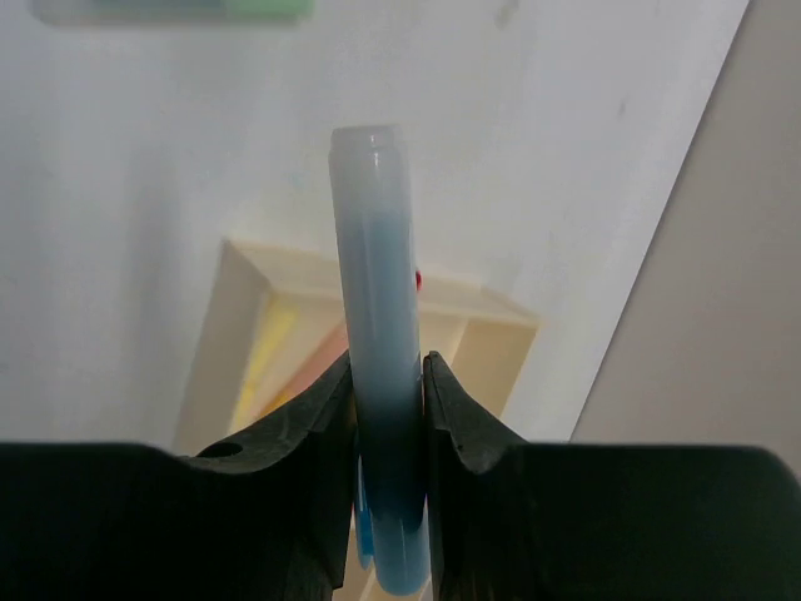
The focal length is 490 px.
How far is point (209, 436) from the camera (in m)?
0.30
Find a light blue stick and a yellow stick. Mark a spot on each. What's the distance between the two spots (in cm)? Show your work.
Light blue stick: pixel (373, 288), depth ≈ 10.3 cm
Yellow stick: pixel (268, 351), depth ≈ 32.0 cm
Offset across the image ≈ 9.3 cm
Depth offset = 32.0 − 10.3 = 21.7 cm
Straight-line distance = √(offset across the image² + depth offset²) = √(9.3² + 21.7²) = 23.6 cm
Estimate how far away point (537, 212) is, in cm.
42.0
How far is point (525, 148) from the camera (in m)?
0.38
